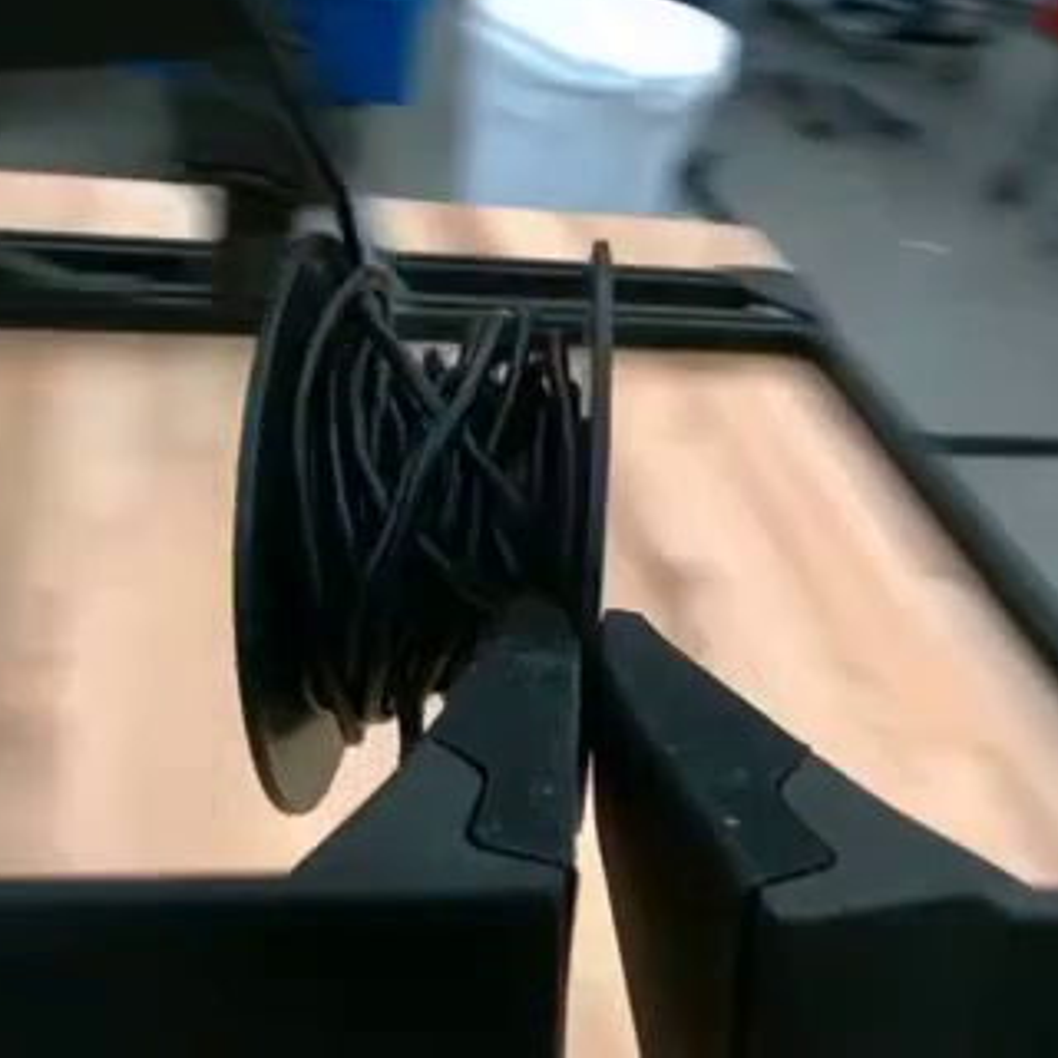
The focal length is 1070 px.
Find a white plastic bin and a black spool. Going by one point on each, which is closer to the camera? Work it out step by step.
White plastic bin: pixel (596, 67), depth: about 162.1 cm
Black spool: pixel (295, 616), depth: about 11.9 cm
Comparison: 11.9 < 162.1
Closer to the camera: black spool
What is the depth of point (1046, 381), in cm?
241.1
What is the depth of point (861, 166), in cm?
323.0
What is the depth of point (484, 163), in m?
1.805
